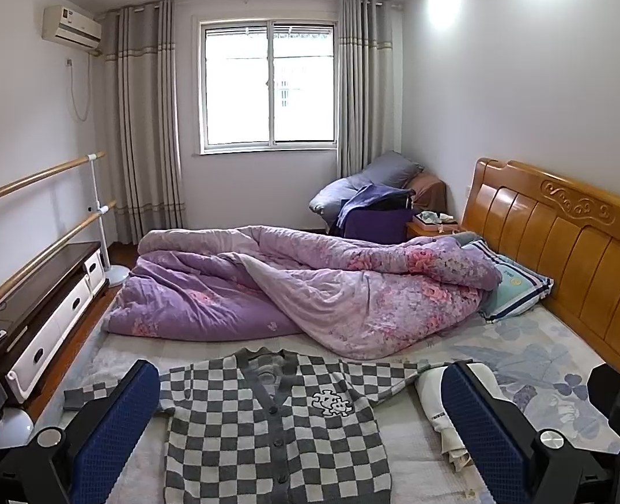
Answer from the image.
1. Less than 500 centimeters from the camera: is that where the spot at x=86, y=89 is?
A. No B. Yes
B
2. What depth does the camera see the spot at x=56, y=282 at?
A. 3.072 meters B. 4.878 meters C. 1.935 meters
C
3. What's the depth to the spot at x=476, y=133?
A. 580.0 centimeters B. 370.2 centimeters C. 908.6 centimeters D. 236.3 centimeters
D
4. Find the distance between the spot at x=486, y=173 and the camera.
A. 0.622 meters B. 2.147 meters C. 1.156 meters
B
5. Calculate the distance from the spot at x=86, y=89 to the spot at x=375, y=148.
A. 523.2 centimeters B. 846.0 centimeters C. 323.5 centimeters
C
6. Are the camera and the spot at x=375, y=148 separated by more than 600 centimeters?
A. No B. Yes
A
